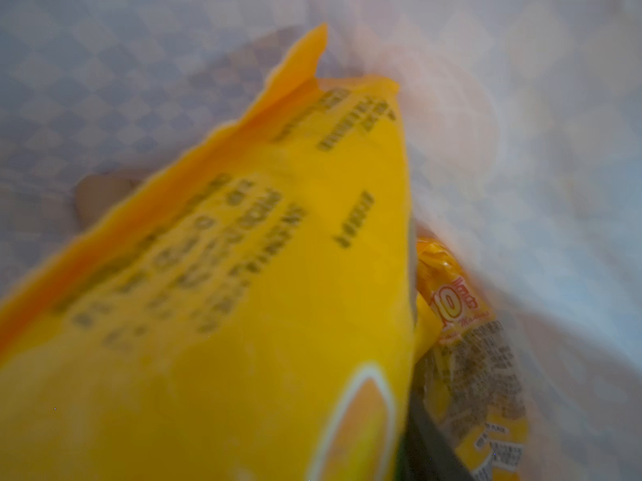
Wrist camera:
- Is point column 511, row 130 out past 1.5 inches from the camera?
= Yes
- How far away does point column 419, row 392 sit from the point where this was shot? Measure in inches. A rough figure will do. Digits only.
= 7
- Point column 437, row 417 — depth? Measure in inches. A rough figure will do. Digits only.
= 6
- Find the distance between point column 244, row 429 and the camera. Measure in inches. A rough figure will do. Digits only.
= 2
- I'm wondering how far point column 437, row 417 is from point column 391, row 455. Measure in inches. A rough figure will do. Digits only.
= 5
